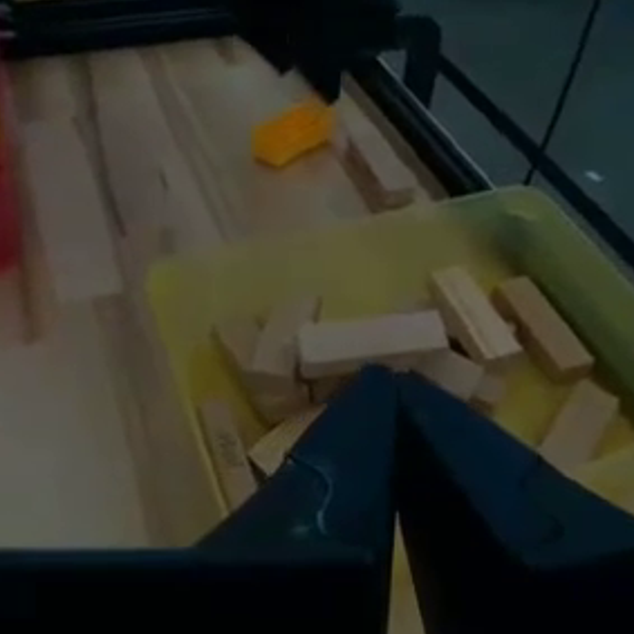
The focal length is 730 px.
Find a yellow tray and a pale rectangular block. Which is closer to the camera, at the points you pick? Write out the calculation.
Yellow tray: pixel (505, 231), depth ≈ 47.8 cm
Pale rectangular block: pixel (558, 350), depth ≈ 43.0 cm
Comparison: 43.0 < 47.8
Closer to the camera: pale rectangular block
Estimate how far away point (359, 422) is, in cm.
8.5
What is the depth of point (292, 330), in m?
0.393
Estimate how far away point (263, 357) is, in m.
0.377
